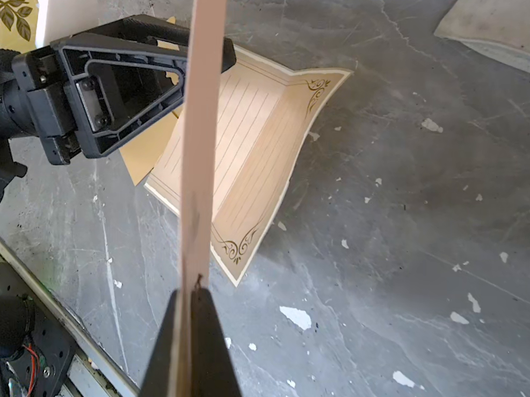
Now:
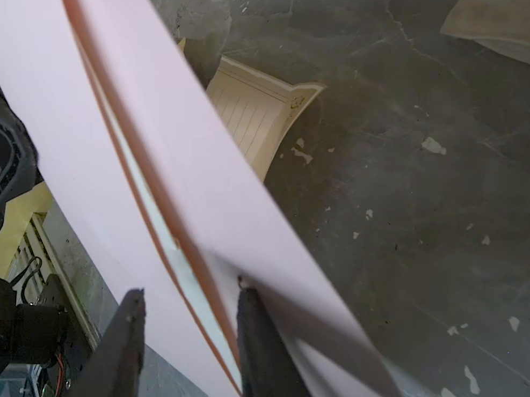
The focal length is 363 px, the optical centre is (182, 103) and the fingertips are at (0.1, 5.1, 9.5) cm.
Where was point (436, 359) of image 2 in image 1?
[444, 291]
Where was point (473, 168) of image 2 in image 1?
[465, 143]
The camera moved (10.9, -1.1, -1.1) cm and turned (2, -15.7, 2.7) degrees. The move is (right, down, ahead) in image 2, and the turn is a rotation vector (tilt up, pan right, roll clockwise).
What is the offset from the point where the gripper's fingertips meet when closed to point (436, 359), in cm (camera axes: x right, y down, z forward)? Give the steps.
Same point in image 1: (444, 291)
Lens distortion: small
Without the rotation = (444, 291) rotated by (-2, 15.7, -2.7) degrees = (662, 350)
Disparity in x = 662 - 436 = 226 px
Pixels from centre = 662 - 182 = 480 px
Depth = (focal length × move right - pixels from centre × move ahead) / disparity = (363 × 10.9 - 480 × (-1.1)) / 226 = (3956.7 - (-528)) / 226 = 4484.7 / 226 = 19.8 cm
Right of the camera ≈ 13.8 cm
Down from the camera ≈ 13.1 cm
From the fingertips = (right, down, depth) - fingertips = (13.8, 13.1, 19.8) - (0.1, 5.1, 9.5) = (13.7, 8.0, 10.3) cm
Is that point where the fingertips would close? no
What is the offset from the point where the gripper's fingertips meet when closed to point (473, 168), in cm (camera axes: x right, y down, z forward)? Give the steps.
Same point in image 1: (465, 143)
Lens distortion: small
Without the rotation = (465, 143) rotated by (-2, 15.7, -2.7) degrees = (680, 151)
Disparity in x = 680 - 473 = 207 px
Pixels from centre = 680 - 182 = 498 px
Depth = (focal length × move right - pixels from centre × move ahead) / disparity = (363 × 10.9 - 498 × (-1.1)) / 207 = (3956.7 - (-547.8)) / 207 = 4504.5 / 207 = 21.8 cm
Right of the camera ≈ 17.4 cm
Down from the camera ≈ 3.7 cm
From the fingertips = (right, down, depth) - fingertips = (17.4, 3.7, 21.8) - (0.1, 5.1, 9.5) = (17.3, -1.4, 12.3) cm
Is that point where the fingertips would close? no
